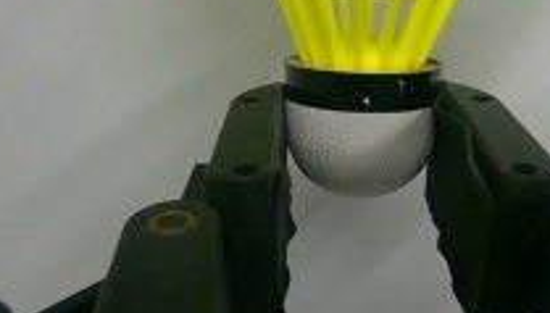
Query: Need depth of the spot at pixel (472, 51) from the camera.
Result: 0.139 m.
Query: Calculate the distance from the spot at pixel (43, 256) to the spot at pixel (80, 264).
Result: 0.009 m.
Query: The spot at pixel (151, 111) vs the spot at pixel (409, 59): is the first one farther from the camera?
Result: Yes.
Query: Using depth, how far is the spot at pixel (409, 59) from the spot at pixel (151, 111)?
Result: 0.073 m.
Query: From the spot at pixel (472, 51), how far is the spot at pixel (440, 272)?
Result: 0.055 m.
